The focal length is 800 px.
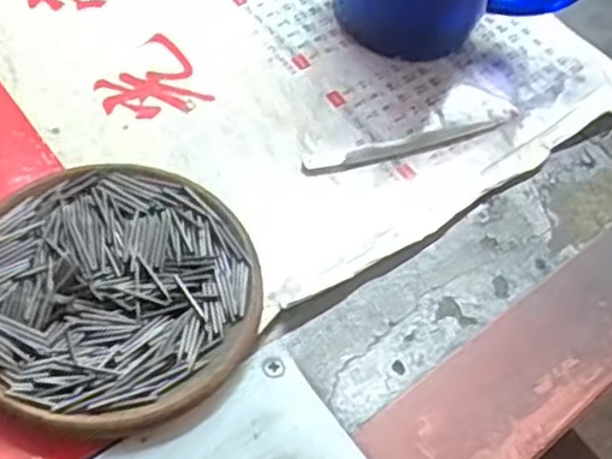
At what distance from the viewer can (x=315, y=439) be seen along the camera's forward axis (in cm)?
29.1

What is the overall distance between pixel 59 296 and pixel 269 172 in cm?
11.1

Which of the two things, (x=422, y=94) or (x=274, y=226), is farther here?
(x=422, y=94)

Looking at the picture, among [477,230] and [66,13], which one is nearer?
[477,230]

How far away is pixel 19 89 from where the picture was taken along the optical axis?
1.217ft

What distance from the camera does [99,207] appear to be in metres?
0.33

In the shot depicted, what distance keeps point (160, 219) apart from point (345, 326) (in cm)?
8.8

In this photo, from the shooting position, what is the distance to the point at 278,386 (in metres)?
0.30

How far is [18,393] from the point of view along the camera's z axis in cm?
27.6

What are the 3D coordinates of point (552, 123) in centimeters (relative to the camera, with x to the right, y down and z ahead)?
(12.5, -5.4, 40.1)

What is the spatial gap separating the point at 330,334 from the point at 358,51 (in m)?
0.16

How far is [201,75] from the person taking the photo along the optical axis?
1.282 ft

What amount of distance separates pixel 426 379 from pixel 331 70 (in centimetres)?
16.9

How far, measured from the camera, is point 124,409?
0.919 feet

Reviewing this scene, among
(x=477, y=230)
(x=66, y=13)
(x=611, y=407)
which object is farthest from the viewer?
(x=611, y=407)

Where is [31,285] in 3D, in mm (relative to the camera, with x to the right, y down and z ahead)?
(-103, 21, 300)

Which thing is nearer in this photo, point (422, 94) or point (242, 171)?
point (242, 171)

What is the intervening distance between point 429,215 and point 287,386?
4.21 inches

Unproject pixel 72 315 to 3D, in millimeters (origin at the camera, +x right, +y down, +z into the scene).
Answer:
(-87, 32, 299)

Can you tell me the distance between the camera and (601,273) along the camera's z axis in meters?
0.36

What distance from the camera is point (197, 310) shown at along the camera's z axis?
306mm

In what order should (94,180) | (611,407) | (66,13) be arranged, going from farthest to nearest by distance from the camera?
(611,407), (66,13), (94,180)

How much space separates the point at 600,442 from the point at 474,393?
77.6 centimetres
